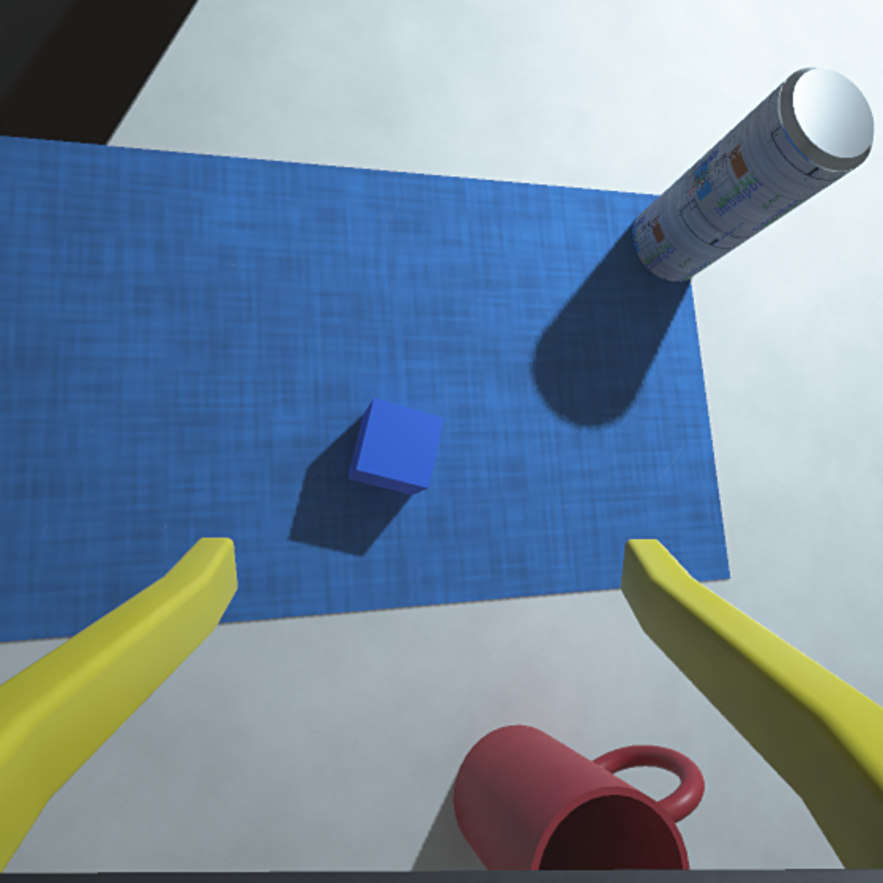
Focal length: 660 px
State the gripper-frame displacement from the fingertips to the mug. (Unit: centimeters)
4.8 centimetres to the right; 12.9 centimetres down; 5.3 centimetres forward

State the gripper-frame displacement from the fingertips to the can. (Unit: centimeters)
15.9 centimetres to the right; 11.4 centimetres up; 18.1 centimetres forward

State the gripper-frame displacement from the fingertips to the point at (109, 178). (Unit: centimeters)
16.8 centimetres to the left; 11.3 centimetres up; 21.2 centimetres forward

State the gripper-frame displacement from the fingertips to the point at (620, 713). (Unit: centimeters)
10.5 centimetres to the right; 16.9 centimetres down; 14.1 centimetres forward

Robot hand: nearer to the block or to the point at (158, 458)?
the block

